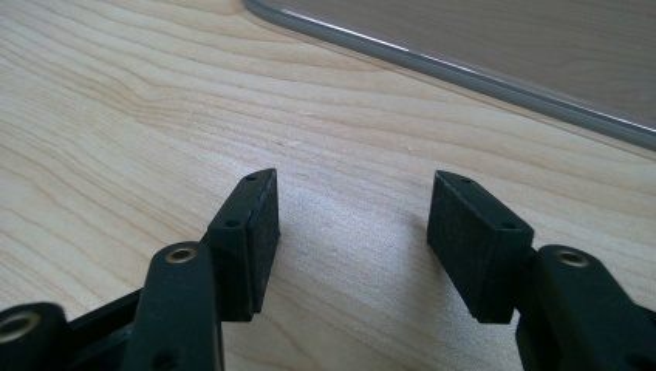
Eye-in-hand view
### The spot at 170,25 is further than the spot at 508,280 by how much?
9.3 cm

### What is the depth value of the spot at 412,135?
12.8 cm

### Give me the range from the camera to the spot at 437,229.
9.5 cm

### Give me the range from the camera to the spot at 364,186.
11.7 cm

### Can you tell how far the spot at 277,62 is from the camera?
14.7 cm

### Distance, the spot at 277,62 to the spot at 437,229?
10.0 cm

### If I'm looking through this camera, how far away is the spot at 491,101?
13.6 cm

